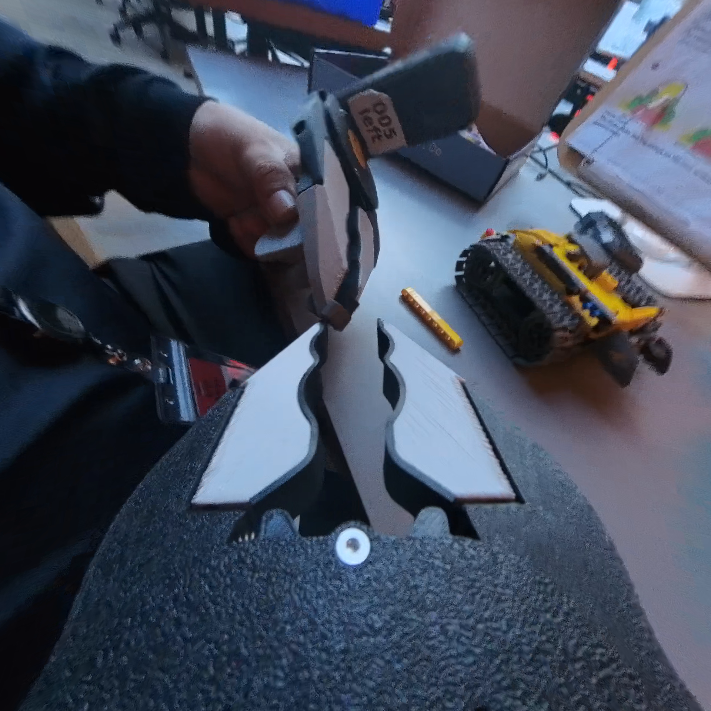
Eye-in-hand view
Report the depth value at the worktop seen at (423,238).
About 13.3 in.
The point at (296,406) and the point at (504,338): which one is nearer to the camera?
The point at (296,406).
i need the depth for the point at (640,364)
About 11.6 in.
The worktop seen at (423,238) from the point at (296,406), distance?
About 12.0 in.
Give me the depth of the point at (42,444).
About 5.0 in.
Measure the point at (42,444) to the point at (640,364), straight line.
About 17.7 in.
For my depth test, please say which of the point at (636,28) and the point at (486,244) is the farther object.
The point at (636,28).
